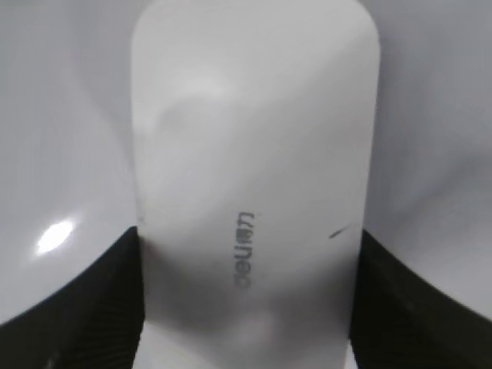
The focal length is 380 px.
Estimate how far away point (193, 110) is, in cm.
9.1
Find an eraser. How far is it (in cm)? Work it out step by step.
Location: (254, 169)
Edges: (137, 184), (367, 184)
Span in the image = 367 - 137 = 230 px
True span ≈ 5.9 cm
Depth = focal length · true span / span in the image = 380 · 5.9 / 230 = 9.7 cm
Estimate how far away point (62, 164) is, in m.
0.132
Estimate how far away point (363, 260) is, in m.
0.097
